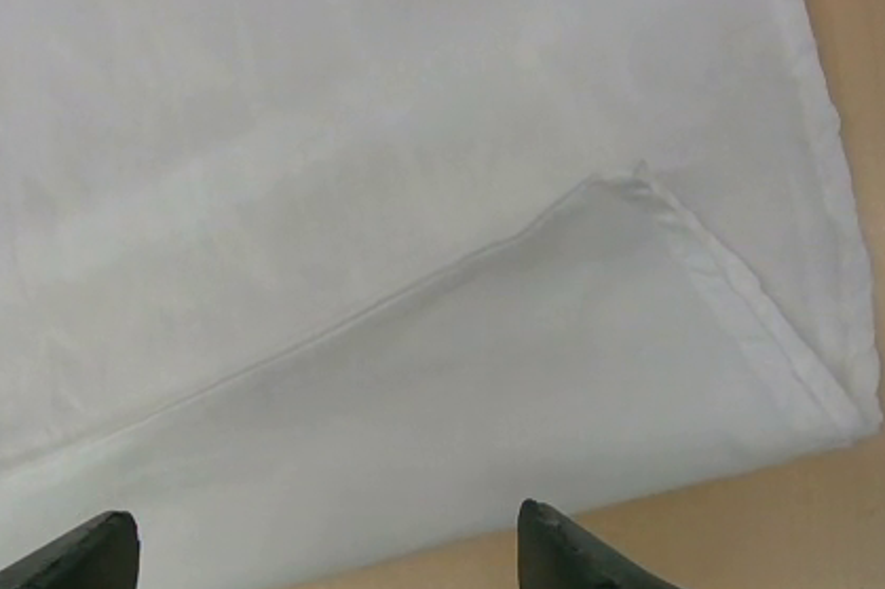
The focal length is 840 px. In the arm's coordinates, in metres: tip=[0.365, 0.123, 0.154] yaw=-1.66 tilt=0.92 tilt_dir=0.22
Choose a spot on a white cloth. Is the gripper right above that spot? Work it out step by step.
White cloth: pixel (151, 193)
Going straight down, the gripper lands at: (485, 472)
Gap right in the picture ≈ -0.117 m
Gap up in the picture ≈ 0.098 m
Picture right, in the arm's axes = (cos(yaw), sin(yaw)) = (cos(-1.66), sin(-1.66)) = (-0.089, -0.996)
Picture up, in the arm's axes = (-sin(yaw), cos(yaw)) = (0.996, -0.089)
Move = gap right × picture right + gap up × picture up = -0.117 × (-0.089, -0.996) + 0.098 × (0.996, -0.089) = (0.108, 0.108) m
Target = tip + move = (0.365, 0.123) + (0.108, 0.108) = (0.473, 0.231) m
Length of the move = √(0.108² + 0.108²) = 0.153 m
Lined up (within 0.02 m)? 0.153 ≥ 0.02, so no
